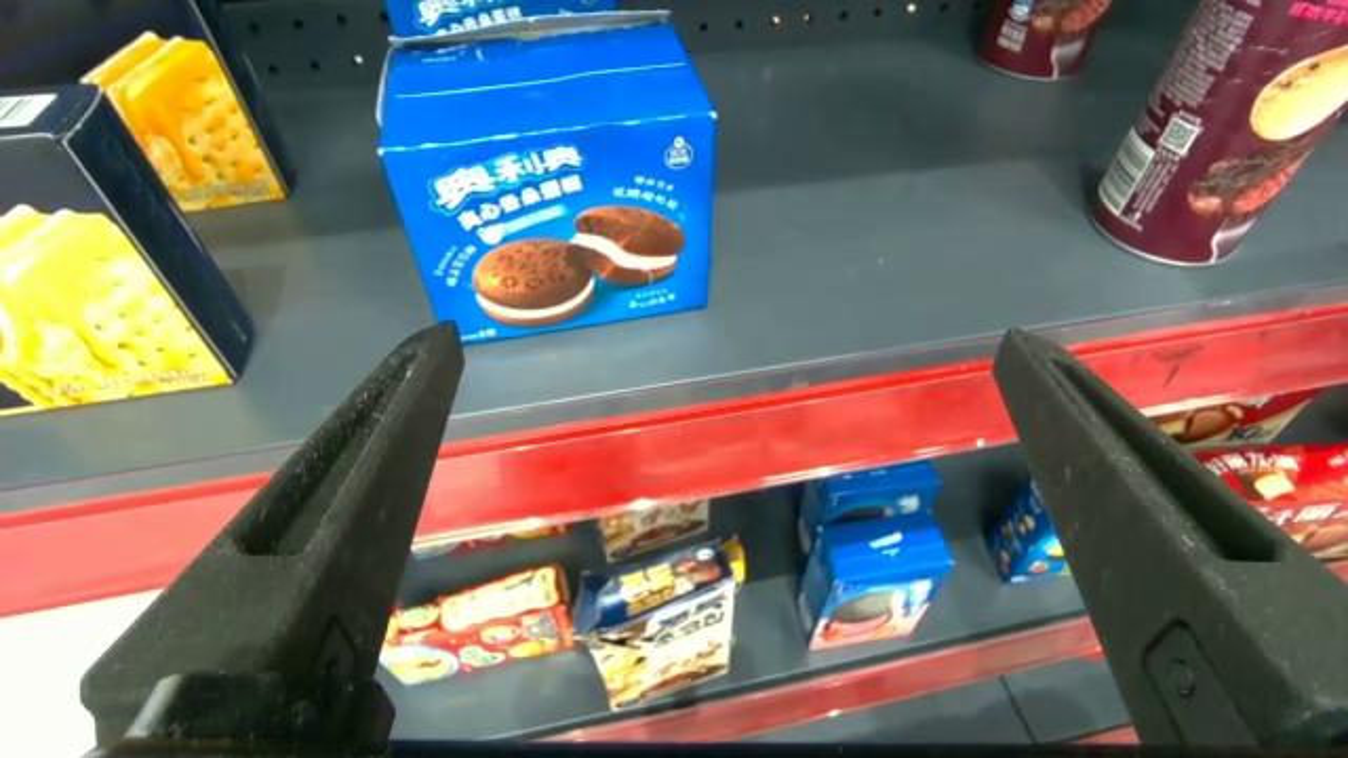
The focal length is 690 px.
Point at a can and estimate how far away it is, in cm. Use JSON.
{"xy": [1247, 102], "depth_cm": 26.2}
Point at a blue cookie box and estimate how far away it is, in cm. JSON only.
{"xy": [550, 127], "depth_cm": 22.3}
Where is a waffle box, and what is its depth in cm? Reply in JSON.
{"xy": [123, 318], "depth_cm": 23.7}
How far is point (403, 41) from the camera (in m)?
0.259
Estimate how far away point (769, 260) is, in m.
0.315
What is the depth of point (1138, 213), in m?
0.310
